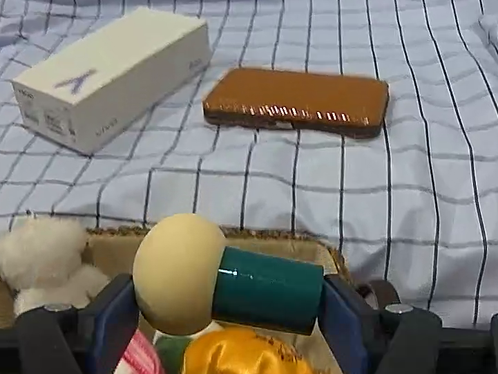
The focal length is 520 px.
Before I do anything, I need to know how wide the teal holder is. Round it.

about 2 centimeters

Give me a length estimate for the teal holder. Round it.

about 3 centimeters

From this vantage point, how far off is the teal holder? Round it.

about 13 centimeters

